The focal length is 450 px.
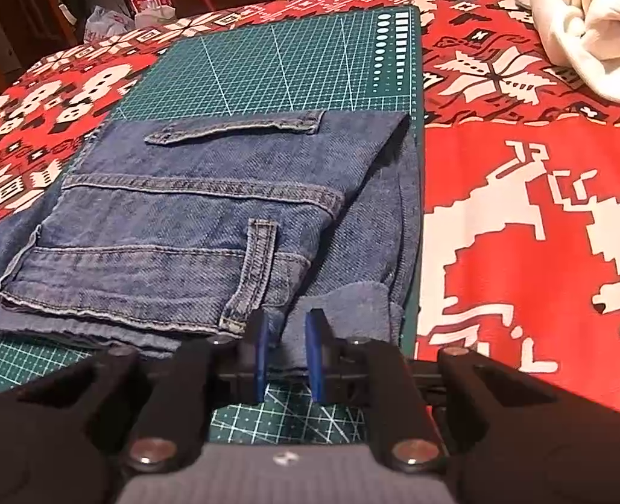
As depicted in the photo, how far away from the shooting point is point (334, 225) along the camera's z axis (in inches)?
8.59

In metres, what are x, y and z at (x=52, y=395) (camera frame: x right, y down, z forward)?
(-0.045, 0.026, 0.067)

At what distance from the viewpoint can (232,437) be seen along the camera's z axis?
0.173 m

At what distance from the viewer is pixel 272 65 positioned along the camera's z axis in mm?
394

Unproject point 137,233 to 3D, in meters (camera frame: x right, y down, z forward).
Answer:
(-0.091, -0.009, 0.225)

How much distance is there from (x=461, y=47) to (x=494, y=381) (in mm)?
347

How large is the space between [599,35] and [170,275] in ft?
1.065

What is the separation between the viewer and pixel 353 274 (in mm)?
202

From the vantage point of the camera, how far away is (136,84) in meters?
0.437

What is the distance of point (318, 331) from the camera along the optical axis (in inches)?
4.59

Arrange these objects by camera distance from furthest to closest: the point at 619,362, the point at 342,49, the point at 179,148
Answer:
the point at 342,49
the point at 179,148
the point at 619,362

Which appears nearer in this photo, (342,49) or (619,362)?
(619,362)

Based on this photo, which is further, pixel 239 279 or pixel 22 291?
pixel 22 291

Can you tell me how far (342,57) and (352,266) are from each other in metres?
0.247

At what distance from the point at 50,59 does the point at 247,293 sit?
70.1cm

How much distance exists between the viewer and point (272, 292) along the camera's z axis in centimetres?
18.8

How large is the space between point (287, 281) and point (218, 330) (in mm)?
36

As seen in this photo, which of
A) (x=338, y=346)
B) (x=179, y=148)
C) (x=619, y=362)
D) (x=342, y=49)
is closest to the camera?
(x=338, y=346)

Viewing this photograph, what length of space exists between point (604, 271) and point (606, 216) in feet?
0.122

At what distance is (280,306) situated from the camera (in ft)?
0.609

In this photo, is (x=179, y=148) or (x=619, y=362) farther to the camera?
(x=179, y=148)

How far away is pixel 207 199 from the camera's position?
0.228m

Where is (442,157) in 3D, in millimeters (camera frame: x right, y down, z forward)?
(81, -56, 260)
